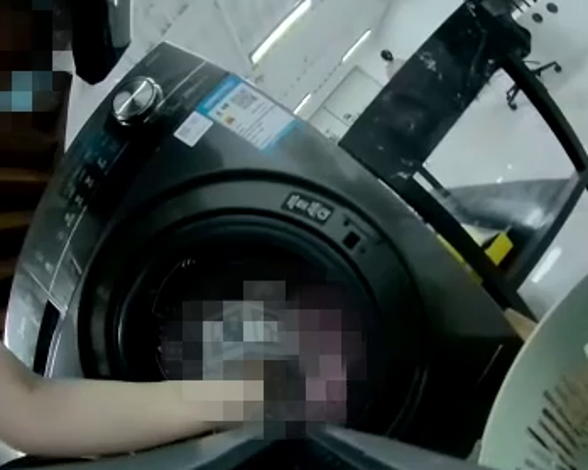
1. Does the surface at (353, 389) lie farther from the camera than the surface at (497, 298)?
No.
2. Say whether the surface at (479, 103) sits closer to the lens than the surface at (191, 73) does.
No.
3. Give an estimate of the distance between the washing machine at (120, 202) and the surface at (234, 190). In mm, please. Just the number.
142
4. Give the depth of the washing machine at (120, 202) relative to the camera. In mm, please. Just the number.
287
